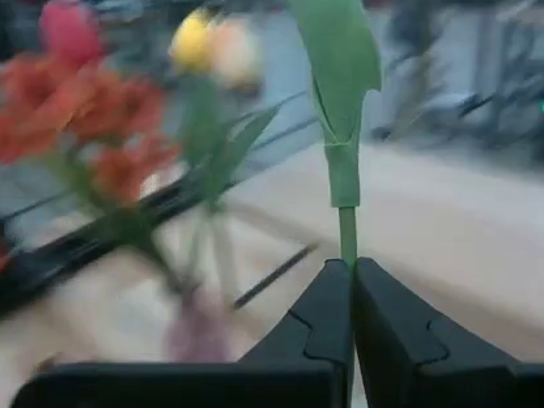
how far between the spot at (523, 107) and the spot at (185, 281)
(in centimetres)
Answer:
313.0
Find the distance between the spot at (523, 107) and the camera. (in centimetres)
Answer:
280.9
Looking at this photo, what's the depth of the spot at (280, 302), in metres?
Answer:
0.512
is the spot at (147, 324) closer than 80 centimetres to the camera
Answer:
Yes.
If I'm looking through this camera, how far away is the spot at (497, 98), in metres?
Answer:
2.886
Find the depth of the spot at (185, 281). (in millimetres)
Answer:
386
